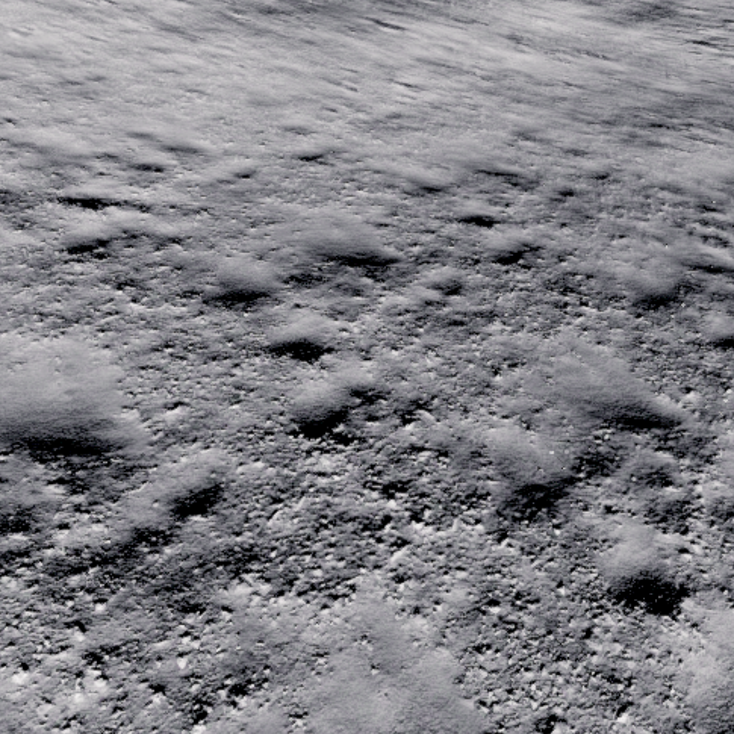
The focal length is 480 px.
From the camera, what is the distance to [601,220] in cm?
828

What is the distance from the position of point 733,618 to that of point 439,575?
8.25ft

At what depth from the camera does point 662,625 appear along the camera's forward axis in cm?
386

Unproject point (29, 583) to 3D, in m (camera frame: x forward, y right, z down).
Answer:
(3.77, -2.47, 1.59)

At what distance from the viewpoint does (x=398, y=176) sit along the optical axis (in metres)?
8.62

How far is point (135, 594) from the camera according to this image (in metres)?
3.77

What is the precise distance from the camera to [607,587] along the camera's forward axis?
404cm

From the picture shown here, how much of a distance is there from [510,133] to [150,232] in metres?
7.86

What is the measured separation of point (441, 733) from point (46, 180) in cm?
830

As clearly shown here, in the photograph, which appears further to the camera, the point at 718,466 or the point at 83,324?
the point at 83,324

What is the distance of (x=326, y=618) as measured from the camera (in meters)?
3.74

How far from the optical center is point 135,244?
661cm

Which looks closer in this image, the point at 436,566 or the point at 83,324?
the point at 436,566

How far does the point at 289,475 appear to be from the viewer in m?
4.51

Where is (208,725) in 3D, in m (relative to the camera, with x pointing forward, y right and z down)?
(3.27, -1.02, 2.33)

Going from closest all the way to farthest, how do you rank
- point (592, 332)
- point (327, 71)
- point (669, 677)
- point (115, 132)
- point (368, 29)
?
point (669, 677) < point (592, 332) < point (115, 132) < point (327, 71) < point (368, 29)

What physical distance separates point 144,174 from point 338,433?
561 cm

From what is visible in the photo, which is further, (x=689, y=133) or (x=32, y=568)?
(x=689, y=133)

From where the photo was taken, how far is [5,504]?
4149mm

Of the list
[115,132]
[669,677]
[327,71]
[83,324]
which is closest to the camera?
[669,677]

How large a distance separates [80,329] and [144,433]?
5.54 feet

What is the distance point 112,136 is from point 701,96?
15.8 m

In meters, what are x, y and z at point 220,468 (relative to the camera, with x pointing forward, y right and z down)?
(4.51, -1.32, 0.91)
